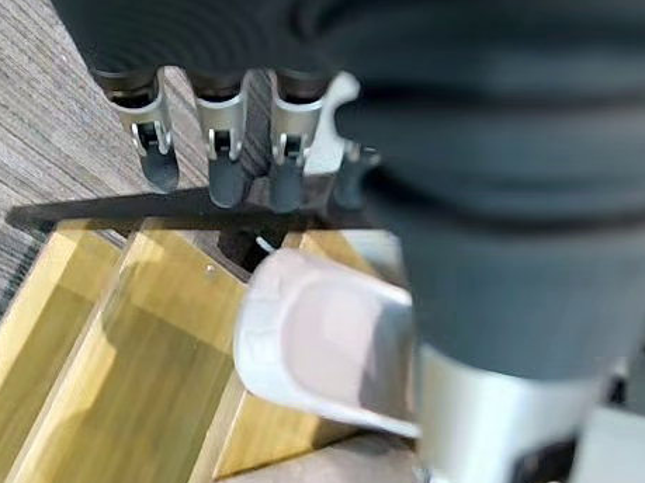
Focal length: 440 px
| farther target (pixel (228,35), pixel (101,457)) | Pixel (101,457) |
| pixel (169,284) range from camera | 36.3 cm |
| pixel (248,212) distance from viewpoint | 24.2 cm |
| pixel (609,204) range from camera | 4.7 cm |
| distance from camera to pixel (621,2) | 4.0 cm |
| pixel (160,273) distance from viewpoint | 35.8 cm |
